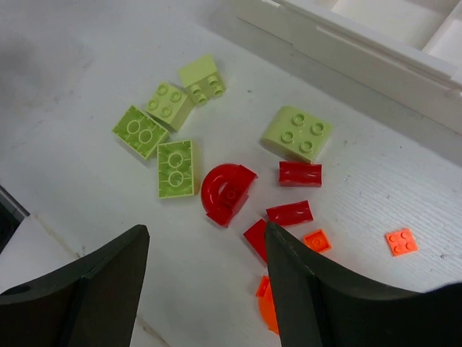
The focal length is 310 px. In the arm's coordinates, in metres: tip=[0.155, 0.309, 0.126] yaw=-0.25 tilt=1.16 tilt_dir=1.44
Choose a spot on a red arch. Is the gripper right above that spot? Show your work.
Red arch: at (227, 192)
Where the gripper would land: (246, 248)
Error right in the image: about -0.011 m
Error up in the image: about 0.043 m
Image right, in the arm's axes = (cos(yaw), sin(yaw)) = (cos(-0.25), sin(-0.25)) = (0.969, -0.247)
Image up, in the arm's axes = (-sin(yaw), cos(yaw)) = (0.247, 0.969)
Move = error right * image right + error up * image up = -0.011 * (0.969, -0.247) + 0.043 * (0.247, 0.969) = (0.000, 0.044) m
Goal = tip + move = (0.155, 0.309) + (0.000, 0.044) = (0.155, 0.353) m
Length of the move = sqrt(0.000^2 + 0.044^2) = 0.044 m
Lined up (within 0.02 m)? 0.044 >= 0.02, so no
